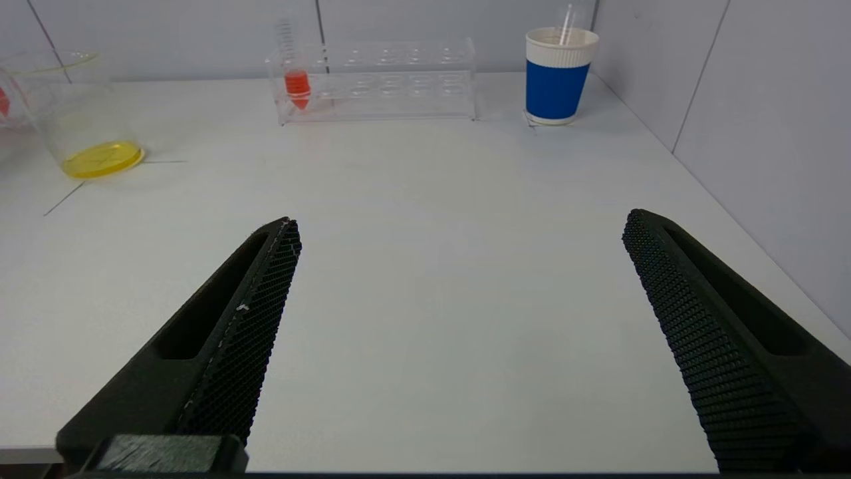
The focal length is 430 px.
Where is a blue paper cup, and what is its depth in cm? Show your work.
Location: (556, 62)
Endpoints: (561, 124), (562, 45)
Span in pixels = √((562 − 561)² + (124 − 45)²) = 79 px
Real span ≈ 8.8 cm
Distance from the camera = focal length × real span ÷ span in pixels = 430 × 8.8 ÷ 79 = 47.9 cm
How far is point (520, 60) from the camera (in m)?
0.662
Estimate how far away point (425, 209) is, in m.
0.378
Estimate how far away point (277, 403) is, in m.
0.236
